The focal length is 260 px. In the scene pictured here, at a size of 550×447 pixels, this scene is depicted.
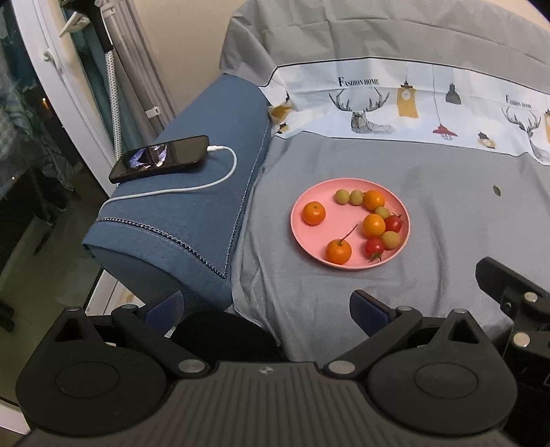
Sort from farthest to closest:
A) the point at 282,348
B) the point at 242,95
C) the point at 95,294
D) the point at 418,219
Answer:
the point at 95,294, the point at 242,95, the point at 418,219, the point at 282,348

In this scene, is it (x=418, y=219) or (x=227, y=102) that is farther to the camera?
(x=227, y=102)

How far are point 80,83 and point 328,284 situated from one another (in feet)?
3.470

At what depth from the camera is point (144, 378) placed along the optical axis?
0.051 metres

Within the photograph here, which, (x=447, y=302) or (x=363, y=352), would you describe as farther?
(x=447, y=302)

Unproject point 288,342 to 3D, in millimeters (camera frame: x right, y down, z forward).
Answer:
(27, 148, 313)

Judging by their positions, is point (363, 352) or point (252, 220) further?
point (252, 220)

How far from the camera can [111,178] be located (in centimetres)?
34.3

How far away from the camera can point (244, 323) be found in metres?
0.324

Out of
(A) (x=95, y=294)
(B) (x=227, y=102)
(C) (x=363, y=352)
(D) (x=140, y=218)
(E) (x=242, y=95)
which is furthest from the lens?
(A) (x=95, y=294)

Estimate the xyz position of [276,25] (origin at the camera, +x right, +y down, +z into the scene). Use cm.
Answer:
(2.2, -58.6, 56.2)

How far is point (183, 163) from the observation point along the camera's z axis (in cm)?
33.7

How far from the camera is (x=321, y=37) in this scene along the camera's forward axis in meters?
0.565

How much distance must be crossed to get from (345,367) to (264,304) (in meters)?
0.296

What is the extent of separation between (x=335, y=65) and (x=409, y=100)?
0.245 meters

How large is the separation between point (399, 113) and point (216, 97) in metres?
0.513

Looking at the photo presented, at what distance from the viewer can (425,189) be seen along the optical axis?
0.443 metres

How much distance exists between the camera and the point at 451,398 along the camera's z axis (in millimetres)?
39

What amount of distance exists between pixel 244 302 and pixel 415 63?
0.771 meters

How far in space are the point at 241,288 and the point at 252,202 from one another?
0.569ft

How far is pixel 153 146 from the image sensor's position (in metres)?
0.381

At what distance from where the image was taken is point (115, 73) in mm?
596

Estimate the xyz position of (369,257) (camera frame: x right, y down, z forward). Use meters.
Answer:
(0.153, 0.041, 0.366)
